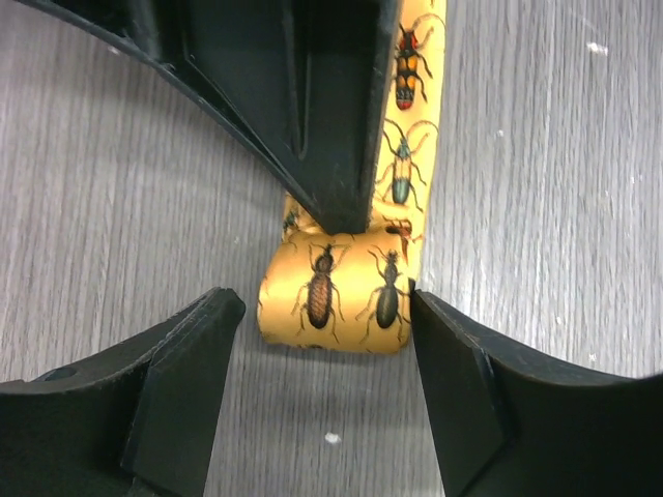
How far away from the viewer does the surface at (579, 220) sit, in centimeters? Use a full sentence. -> From the viewpoint of this photo, the surface at (579, 220) is 15.6 cm away.
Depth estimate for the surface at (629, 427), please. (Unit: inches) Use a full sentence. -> From where the picture was taken, the surface at (629, 427) is about 1.9 in away.
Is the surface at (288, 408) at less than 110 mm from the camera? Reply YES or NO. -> NO.
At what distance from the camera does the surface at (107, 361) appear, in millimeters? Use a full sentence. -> The range from the camera to the surface at (107, 361) is 82 mm.
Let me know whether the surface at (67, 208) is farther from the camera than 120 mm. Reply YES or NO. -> YES.
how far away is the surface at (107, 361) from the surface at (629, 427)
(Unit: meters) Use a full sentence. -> The vector from the surface at (629, 427) to the surface at (107, 361) has a length of 0.089 m.
